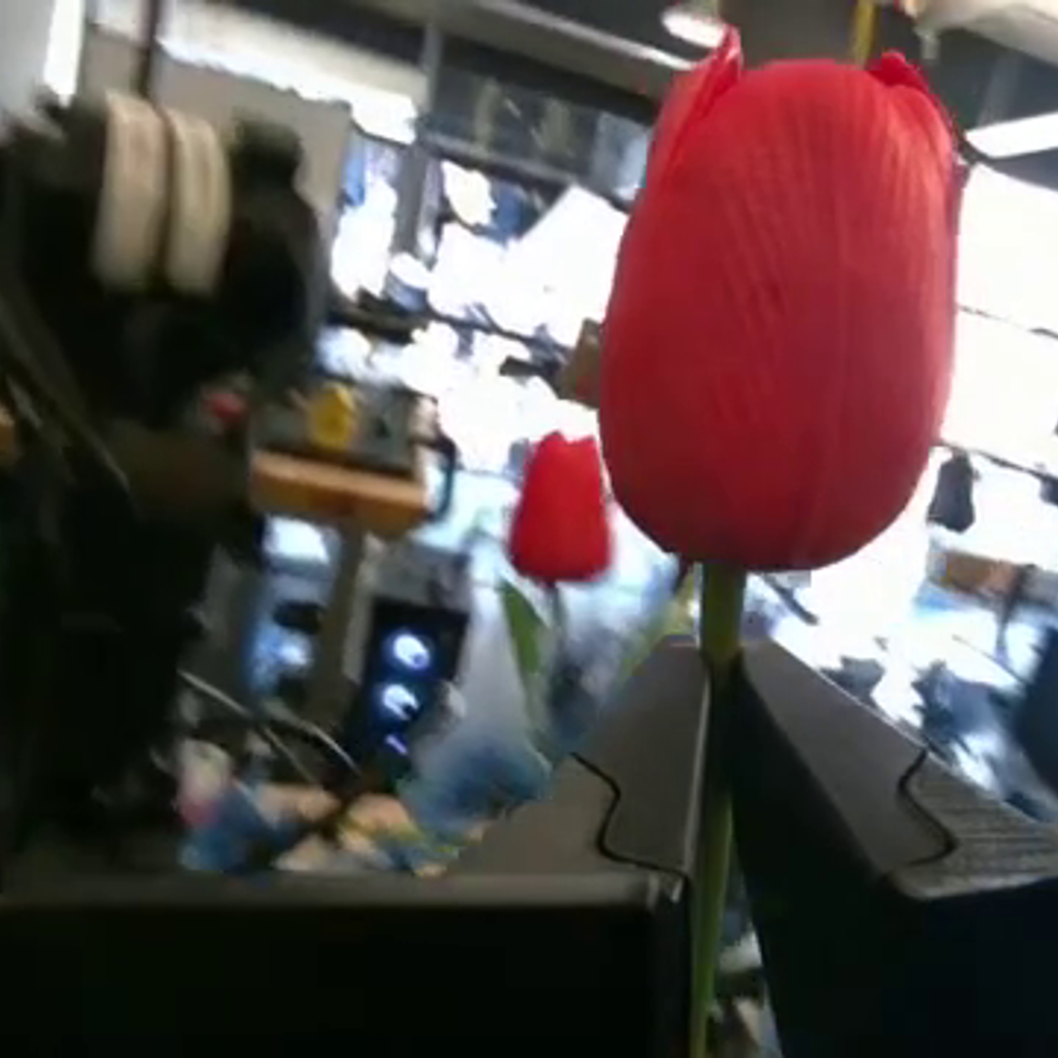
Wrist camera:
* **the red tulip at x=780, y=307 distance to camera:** 9.1 cm
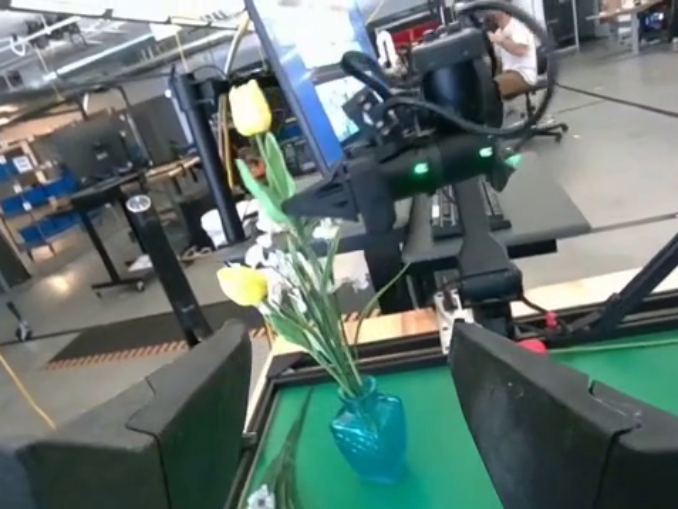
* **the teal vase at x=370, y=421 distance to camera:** 50.2 cm
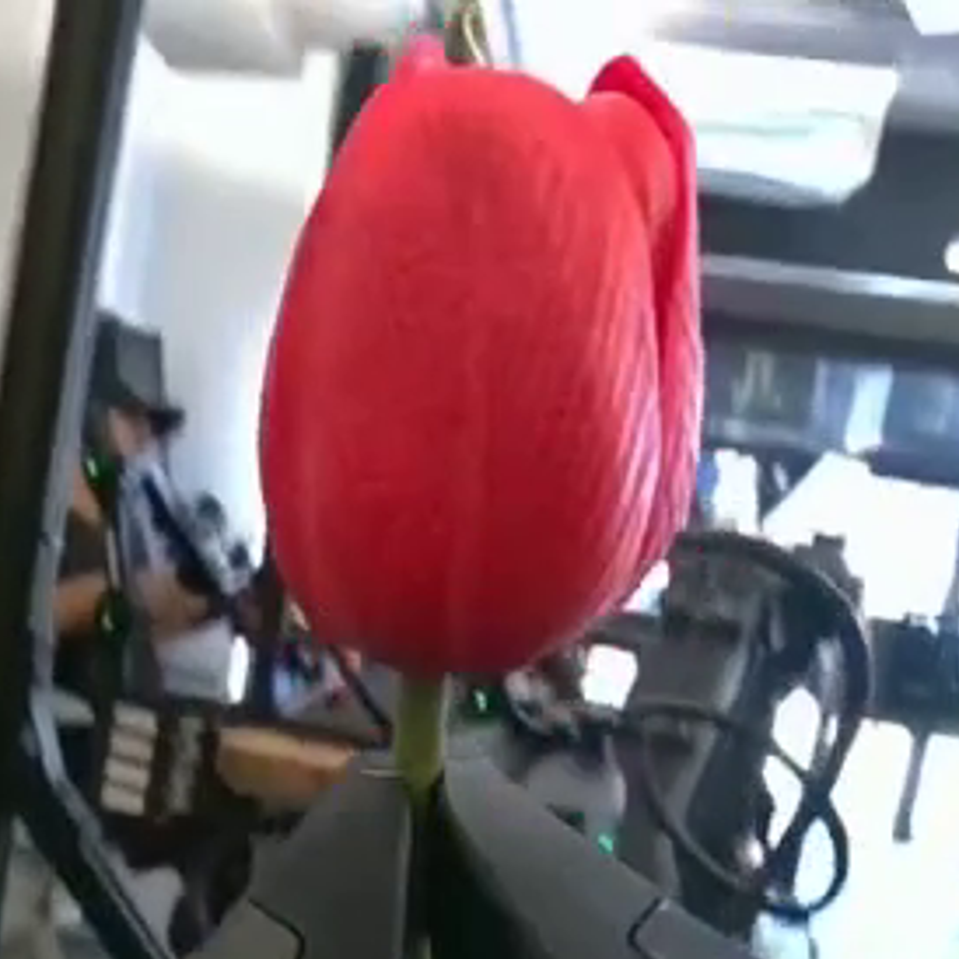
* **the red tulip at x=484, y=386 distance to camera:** 9.1 cm
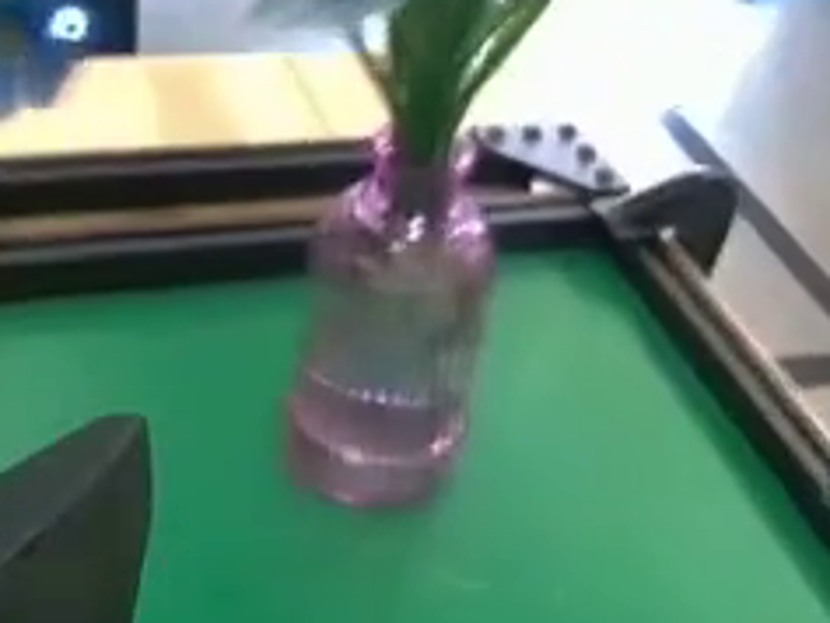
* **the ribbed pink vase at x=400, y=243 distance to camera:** 33.7 cm
